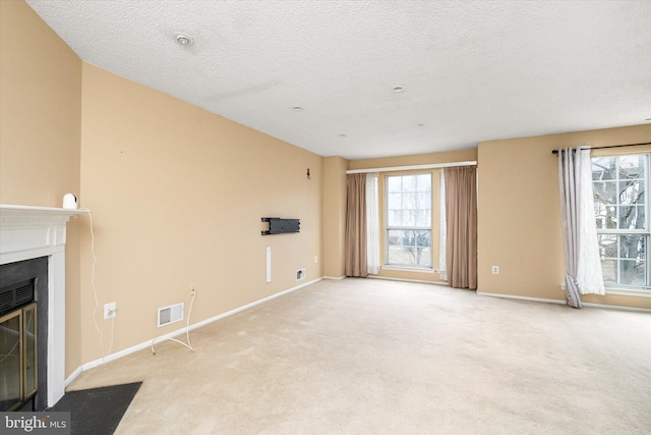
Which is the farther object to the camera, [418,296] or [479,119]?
[418,296]

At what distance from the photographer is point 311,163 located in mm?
5586

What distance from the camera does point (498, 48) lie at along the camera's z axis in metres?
2.16

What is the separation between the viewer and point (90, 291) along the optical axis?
2.36 meters

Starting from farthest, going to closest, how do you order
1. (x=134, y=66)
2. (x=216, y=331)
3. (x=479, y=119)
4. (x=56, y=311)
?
(x=479, y=119) > (x=216, y=331) > (x=134, y=66) > (x=56, y=311)

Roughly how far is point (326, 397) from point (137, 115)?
9.30ft

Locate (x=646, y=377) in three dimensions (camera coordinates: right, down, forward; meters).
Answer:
(2.48, 1.23, 2.29)

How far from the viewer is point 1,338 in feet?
5.24

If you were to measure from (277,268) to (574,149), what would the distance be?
4617 millimetres

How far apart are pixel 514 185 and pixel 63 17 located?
535cm

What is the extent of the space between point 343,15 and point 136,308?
113 inches

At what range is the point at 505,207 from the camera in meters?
4.64

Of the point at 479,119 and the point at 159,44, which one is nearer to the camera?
the point at 159,44

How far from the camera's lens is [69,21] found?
6.17ft

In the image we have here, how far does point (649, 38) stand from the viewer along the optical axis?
205cm

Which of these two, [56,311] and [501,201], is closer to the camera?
[56,311]

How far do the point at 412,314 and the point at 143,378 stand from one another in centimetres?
294

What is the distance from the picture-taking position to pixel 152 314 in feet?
9.25

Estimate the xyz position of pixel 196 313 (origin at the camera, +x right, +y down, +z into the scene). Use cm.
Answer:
(-142, 105, 327)

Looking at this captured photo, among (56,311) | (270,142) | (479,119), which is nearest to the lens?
(56,311)

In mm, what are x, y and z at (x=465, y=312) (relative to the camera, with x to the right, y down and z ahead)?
(1832, 1239, 3887)

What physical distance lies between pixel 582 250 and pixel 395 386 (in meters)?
3.70

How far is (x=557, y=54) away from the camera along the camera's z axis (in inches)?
88.2
